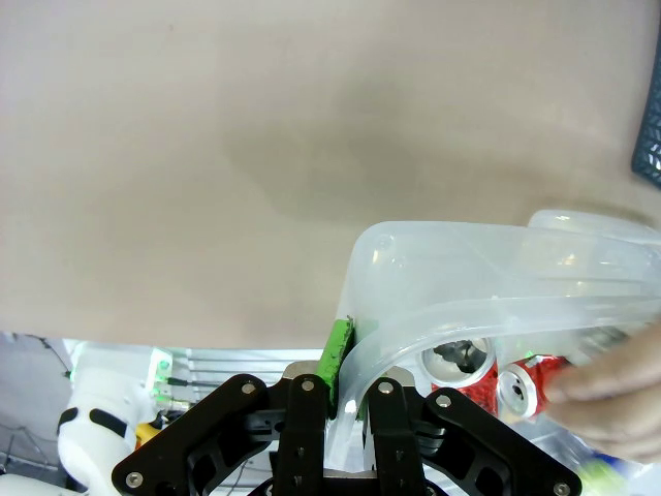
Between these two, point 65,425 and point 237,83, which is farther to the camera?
point 65,425

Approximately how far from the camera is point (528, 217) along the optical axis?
1.273 feet

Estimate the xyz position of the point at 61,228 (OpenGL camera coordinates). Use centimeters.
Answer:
(-27.2, 2.5, -31.0)

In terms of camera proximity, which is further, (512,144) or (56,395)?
(56,395)

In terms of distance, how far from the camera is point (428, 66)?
29.0cm

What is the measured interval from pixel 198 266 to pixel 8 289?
0.861 feet

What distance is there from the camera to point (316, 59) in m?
0.277

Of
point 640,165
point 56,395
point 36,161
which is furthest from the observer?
point 56,395

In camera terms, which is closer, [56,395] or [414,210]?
[414,210]

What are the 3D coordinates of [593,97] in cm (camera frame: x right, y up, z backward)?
(29.5, 17.4, -32.0)

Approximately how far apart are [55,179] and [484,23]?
0.425m

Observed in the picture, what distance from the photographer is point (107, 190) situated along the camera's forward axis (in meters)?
0.302

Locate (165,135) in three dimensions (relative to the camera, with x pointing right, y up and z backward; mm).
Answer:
(-141, 100, -288)

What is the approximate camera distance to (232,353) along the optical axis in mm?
608

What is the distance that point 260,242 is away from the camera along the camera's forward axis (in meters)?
0.355

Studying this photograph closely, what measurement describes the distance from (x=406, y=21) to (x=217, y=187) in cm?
22.0

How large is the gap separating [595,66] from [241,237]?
42.4cm

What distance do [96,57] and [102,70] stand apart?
0.046 ft

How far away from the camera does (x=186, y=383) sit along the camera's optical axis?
59.6 centimetres

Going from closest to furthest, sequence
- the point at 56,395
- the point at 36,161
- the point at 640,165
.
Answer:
the point at 36,161
the point at 640,165
the point at 56,395

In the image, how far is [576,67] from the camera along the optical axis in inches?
11.84

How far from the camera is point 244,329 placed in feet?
1.335

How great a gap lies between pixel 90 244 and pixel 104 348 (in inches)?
10.20
